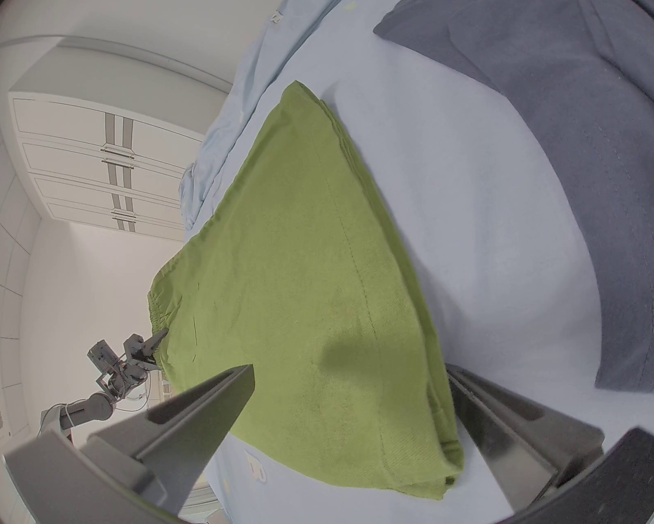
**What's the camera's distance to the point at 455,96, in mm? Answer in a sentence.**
Measured from the camera, the point at 455,96 is 79 mm away.

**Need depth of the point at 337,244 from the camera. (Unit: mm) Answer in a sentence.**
The point at 337,244 lies at roughly 116 mm from the camera.

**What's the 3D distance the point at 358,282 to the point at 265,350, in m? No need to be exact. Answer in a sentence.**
The direct distance between the point at 358,282 and the point at 265,350 works out to 0.10 m.

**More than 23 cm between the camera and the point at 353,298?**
no

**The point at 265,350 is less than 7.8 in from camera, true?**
yes

